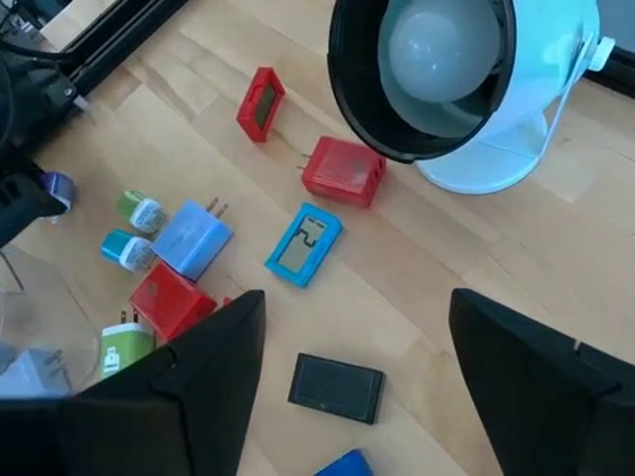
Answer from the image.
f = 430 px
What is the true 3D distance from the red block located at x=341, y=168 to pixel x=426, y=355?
approximately 15.7 cm

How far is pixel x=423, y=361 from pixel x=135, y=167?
approximately 35.0 cm

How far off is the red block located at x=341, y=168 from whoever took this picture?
approximately 34.7 cm

